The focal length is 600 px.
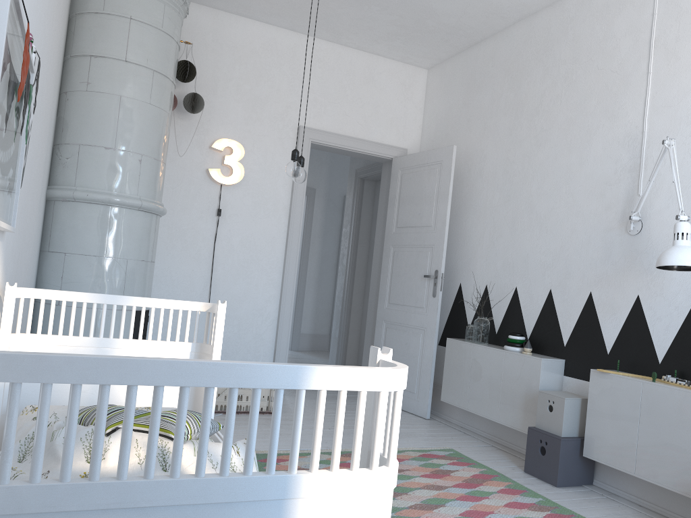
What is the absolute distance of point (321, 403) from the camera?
812 mm

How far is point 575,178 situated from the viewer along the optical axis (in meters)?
3.61

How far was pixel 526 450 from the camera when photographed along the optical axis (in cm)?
332

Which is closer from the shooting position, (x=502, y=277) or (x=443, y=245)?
(x=502, y=277)

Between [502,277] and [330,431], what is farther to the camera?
[502,277]

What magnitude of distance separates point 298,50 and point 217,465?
4123mm

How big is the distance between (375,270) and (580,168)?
215 centimetres

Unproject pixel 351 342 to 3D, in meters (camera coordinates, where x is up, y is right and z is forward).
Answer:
(-0.82, 0.06, 6.25)

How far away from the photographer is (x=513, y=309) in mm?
3987

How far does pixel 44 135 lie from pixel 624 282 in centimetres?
307

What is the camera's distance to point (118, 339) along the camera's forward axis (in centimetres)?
200

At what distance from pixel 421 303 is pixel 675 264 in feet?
7.30

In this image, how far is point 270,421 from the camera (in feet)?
12.7

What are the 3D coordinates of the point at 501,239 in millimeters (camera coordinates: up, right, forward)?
(168, 1089, 4173)

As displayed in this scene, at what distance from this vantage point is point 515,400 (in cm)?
362

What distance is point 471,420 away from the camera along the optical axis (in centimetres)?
421

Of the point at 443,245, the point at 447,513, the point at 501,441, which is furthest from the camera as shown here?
the point at 443,245

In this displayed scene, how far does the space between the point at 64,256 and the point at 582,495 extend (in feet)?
10.4

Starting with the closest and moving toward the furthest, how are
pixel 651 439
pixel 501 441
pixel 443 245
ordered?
pixel 651 439
pixel 501 441
pixel 443 245

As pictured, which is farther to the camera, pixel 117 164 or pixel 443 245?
pixel 443 245

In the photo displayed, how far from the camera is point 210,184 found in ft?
15.0

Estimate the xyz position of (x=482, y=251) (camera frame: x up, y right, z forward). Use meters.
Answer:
(0.09, 1.00, 4.35)

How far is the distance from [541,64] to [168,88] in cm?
248
